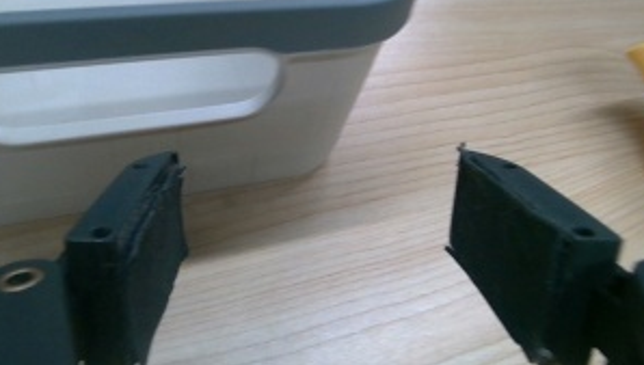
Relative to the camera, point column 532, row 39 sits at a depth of 32.6 cm.
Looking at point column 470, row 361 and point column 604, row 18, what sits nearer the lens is point column 470, row 361.
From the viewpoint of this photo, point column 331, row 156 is 22.0 cm away.
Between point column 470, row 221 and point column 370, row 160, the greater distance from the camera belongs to point column 370, row 160.
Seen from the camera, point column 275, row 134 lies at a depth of 17.2 cm.
